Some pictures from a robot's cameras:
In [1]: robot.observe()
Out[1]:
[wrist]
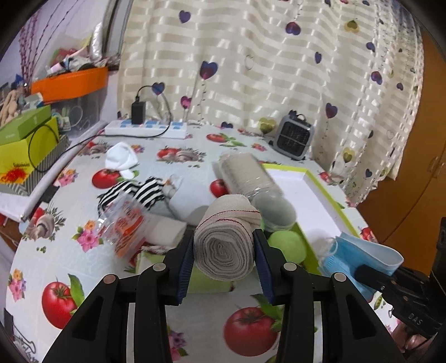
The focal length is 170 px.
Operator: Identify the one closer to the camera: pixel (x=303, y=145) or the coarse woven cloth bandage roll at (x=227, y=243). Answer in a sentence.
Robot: Of pixel (x=303, y=145) and the coarse woven cloth bandage roll at (x=227, y=243), the shallower in depth is the coarse woven cloth bandage roll at (x=227, y=243).
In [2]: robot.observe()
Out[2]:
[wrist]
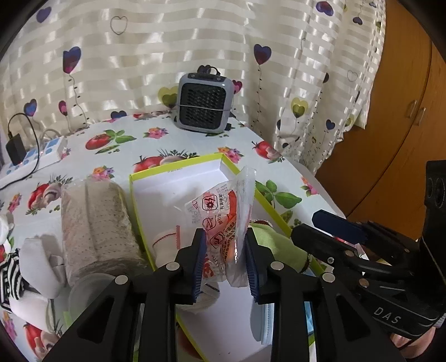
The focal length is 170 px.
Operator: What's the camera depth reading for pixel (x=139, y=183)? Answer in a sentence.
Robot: Seen from the camera, pixel (x=139, y=183) lies at a depth of 0.219 m.
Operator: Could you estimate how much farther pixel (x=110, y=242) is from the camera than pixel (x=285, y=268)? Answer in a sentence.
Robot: Seen from the camera, pixel (x=110, y=242) lies further off than pixel (x=285, y=268) by about 0.041 m.
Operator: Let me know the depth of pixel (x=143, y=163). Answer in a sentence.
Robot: Pixel (x=143, y=163) has a depth from the camera of 0.276 m.
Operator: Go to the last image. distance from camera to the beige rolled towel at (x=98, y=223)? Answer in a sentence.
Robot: The camera sees the beige rolled towel at (x=98, y=223) at a depth of 0.121 m.
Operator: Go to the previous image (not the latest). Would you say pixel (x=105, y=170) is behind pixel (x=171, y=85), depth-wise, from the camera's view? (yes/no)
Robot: no
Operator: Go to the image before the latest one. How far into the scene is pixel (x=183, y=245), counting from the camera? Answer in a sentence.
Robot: Pixel (x=183, y=245) appears at a camera distance of 0.096 m.
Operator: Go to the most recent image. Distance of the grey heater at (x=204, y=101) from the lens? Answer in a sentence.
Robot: The distance between the lens and the grey heater at (x=204, y=101) is 0.317 m.
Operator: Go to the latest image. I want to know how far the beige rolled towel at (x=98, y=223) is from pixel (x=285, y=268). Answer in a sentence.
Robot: The straight-line distance between the beige rolled towel at (x=98, y=223) and pixel (x=285, y=268) is 0.149 m.
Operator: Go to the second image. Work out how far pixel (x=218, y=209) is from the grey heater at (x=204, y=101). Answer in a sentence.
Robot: The straight-line distance between pixel (x=218, y=209) and the grey heater at (x=204, y=101) is 0.274 m.
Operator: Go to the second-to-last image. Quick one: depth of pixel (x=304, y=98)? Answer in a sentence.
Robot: The z-distance from the camera to pixel (x=304, y=98) is 0.541 m.
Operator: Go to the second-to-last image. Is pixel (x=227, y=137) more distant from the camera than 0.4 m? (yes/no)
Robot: yes
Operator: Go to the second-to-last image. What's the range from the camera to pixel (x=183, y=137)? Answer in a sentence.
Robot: The depth of pixel (x=183, y=137) is 0.467 m.
